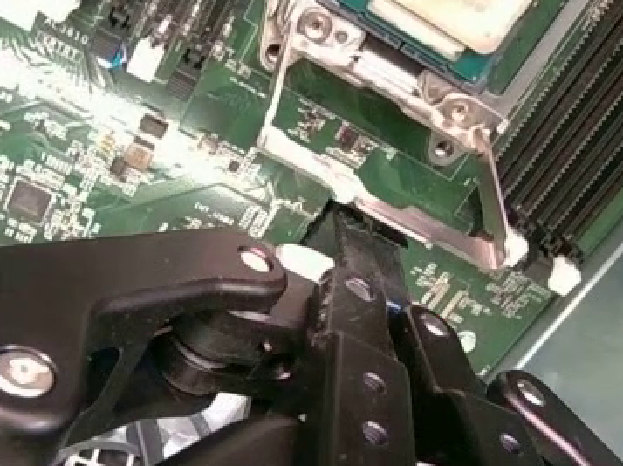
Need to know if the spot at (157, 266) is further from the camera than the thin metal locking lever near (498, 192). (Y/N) N
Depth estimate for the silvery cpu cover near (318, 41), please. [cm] approximately 18.5 centimeters
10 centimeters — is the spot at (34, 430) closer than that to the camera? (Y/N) Y
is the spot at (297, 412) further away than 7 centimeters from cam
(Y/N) Y
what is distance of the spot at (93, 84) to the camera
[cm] approximately 19.4 centimeters
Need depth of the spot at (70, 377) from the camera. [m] approximately 0.071 meters
